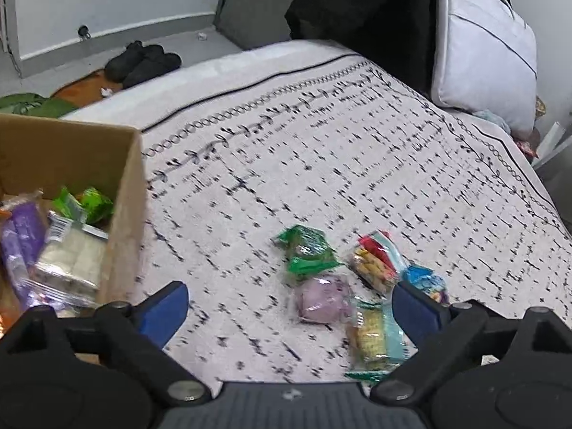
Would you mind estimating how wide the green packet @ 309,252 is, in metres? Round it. 0.03 m
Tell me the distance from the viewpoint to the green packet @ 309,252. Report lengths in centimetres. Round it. 28 cm
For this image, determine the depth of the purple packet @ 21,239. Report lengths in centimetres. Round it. 21 cm
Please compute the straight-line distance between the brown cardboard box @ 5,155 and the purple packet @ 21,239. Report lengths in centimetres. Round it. 8 cm
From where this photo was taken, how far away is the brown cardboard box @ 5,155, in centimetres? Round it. 22 cm
